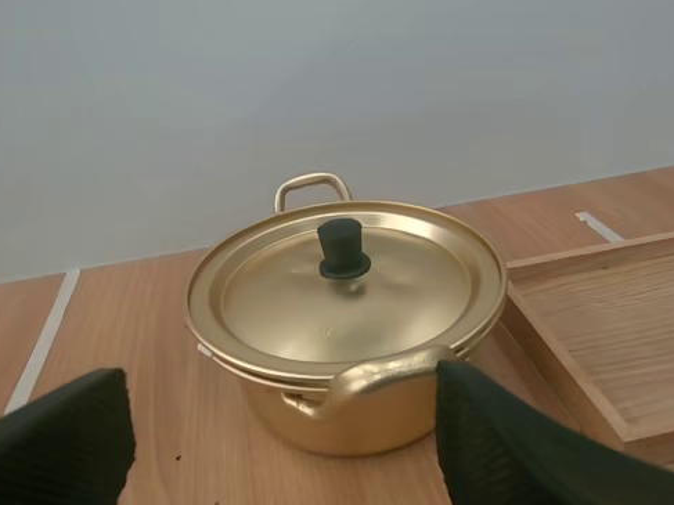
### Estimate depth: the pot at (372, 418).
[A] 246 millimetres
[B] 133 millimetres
[A]

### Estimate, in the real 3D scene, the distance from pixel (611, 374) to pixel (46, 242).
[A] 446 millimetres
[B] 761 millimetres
[A]

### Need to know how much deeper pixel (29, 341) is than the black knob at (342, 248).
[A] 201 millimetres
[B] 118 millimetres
[B]

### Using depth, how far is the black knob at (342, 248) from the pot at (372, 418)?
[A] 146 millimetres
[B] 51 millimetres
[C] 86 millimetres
[C]

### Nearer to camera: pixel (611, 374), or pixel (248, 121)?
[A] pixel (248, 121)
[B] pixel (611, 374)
[B]

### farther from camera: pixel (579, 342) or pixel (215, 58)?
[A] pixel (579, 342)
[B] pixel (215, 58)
[B]

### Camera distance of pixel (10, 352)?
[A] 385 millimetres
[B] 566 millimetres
[A]

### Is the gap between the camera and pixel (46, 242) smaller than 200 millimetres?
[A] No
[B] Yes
[A]

